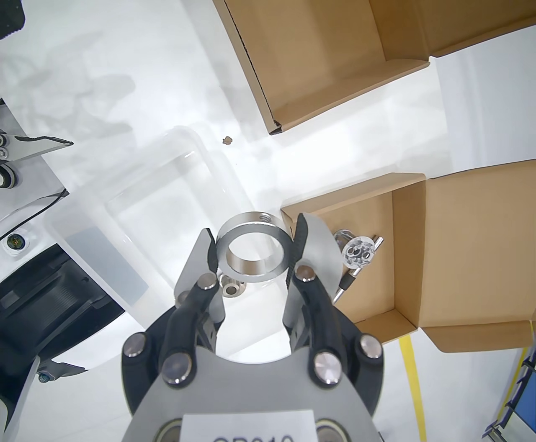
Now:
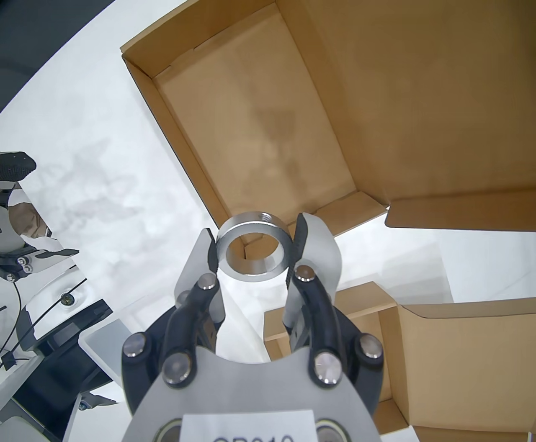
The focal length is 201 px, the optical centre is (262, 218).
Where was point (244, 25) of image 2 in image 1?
out of view
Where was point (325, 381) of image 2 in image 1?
on the gripper
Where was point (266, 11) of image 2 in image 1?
out of view
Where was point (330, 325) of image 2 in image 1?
on the gripper
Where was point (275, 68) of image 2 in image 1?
out of view
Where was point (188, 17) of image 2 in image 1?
out of view
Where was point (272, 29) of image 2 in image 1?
out of view
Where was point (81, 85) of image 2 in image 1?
out of view
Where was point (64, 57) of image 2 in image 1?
out of view
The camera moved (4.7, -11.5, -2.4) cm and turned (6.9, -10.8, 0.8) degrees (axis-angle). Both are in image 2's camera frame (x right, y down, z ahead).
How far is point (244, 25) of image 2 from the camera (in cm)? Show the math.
Same point in image 1: out of view, so can't triangulate
Depth by eye ≈ 26.4 cm
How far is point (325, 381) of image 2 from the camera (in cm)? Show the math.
Same point in image 1: it moves with the camera, so can't triangulate
Depth by eye ≈ 5.3 cm
